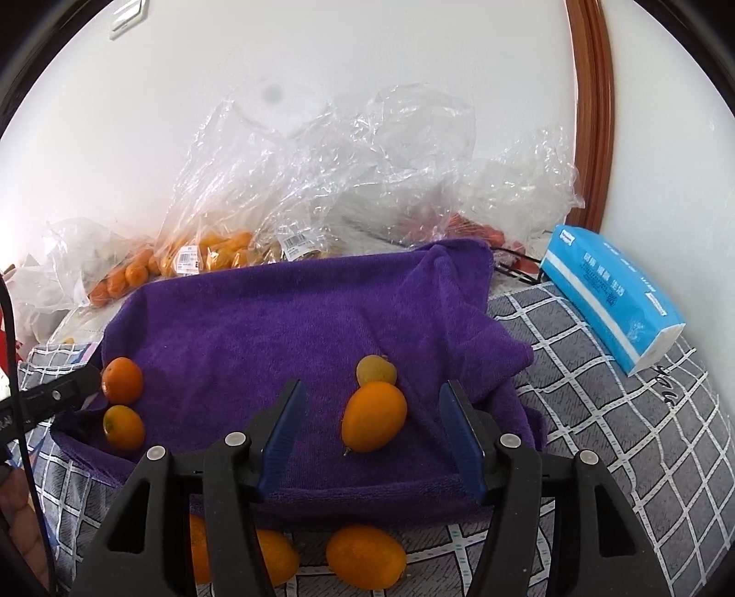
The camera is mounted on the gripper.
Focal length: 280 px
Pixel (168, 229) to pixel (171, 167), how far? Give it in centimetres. Approx. 11.2 centimetres
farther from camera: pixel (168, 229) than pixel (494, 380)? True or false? True
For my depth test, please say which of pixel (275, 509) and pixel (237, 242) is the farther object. Pixel (237, 242)
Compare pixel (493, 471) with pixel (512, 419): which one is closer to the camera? Pixel (493, 471)
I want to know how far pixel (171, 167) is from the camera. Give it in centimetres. Approx. 31.2 centimetres
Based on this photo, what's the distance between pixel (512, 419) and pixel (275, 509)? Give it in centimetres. Approx. 11.9 centimetres
